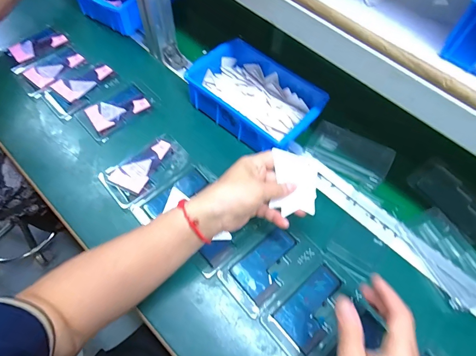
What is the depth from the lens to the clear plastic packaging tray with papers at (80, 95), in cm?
55.7
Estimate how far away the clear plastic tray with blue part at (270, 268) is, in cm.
42.7
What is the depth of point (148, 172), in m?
0.480
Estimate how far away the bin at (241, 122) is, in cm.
52.6
